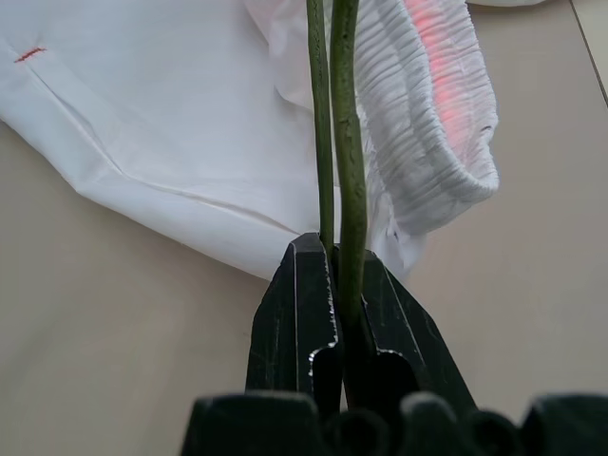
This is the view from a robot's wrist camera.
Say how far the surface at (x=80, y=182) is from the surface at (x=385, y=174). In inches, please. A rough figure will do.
Approximately 4 inches.
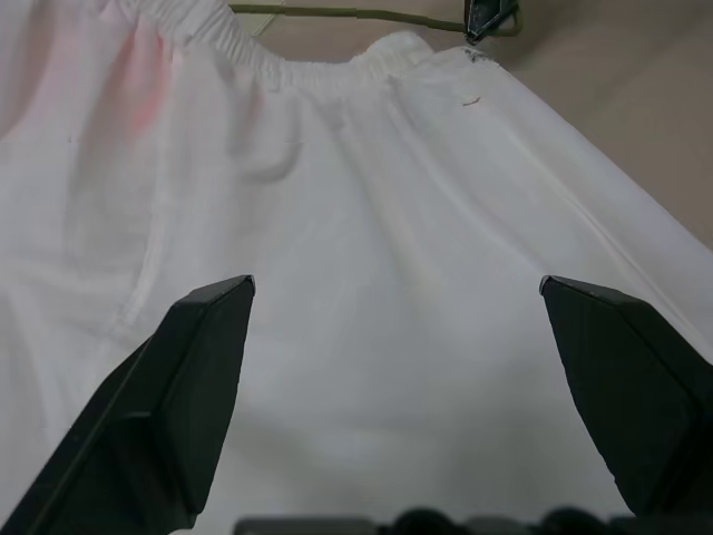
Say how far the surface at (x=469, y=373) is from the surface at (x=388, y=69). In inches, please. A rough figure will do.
Approximately 9 inches.
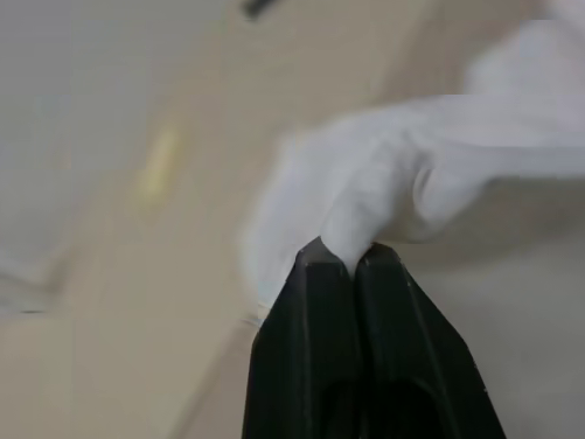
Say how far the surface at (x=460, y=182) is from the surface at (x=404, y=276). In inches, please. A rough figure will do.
Approximately 1 inch.
